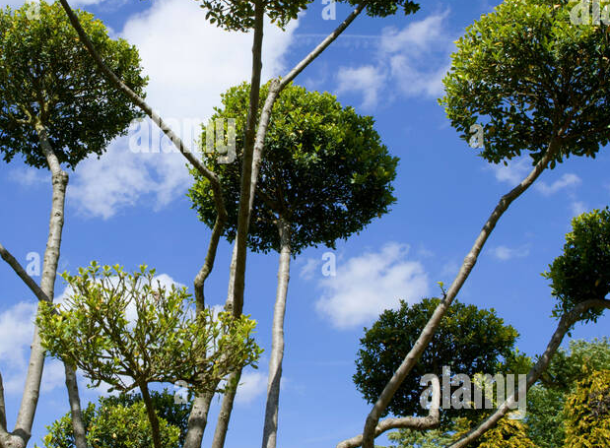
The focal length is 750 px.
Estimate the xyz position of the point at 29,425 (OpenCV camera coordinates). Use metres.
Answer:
(-5.27, 3.88, 13.86)

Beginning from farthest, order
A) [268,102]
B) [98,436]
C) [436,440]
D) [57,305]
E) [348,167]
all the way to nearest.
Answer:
1. [436,440]
2. [98,436]
3. [348,167]
4. [268,102]
5. [57,305]

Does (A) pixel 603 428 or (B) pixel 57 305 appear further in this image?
(A) pixel 603 428

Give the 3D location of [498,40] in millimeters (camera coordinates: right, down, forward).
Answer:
(3749, -3648, 15408)

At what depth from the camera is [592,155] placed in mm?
16149

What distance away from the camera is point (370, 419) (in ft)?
47.5

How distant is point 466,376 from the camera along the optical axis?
58.3ft

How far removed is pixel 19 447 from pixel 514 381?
11153 millimetres

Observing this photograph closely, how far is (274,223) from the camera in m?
18.4

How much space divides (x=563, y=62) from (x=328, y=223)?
6213mm

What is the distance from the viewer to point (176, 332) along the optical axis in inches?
419

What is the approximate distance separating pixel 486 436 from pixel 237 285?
14.0 meters

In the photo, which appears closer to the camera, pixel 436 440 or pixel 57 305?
pixel 57 305

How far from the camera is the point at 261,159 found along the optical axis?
1721cm

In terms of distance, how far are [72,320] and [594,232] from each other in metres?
11.9

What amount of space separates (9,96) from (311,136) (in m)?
7.41

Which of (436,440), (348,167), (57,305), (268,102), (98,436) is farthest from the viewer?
(436,440)

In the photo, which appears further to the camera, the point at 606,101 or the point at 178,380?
the point at 606,101

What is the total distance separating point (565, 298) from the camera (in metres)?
18.1

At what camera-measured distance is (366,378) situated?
62.5 feet

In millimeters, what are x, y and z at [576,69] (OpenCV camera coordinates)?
(5132, -3012, 15293)

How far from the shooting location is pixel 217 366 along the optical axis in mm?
11090

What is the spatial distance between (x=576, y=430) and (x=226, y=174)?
14624mm
